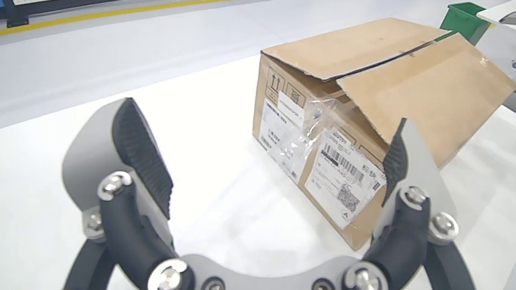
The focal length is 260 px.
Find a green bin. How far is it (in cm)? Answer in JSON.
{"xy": [461, 19], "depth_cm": 174.4}
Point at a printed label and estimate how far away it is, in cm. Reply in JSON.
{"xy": [344, 179], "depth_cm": 29.1}
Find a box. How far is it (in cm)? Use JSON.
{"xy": [334, 95], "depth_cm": 29.3}
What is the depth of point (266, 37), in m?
2.019
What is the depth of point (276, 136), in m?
0.381
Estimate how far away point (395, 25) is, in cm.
44.1
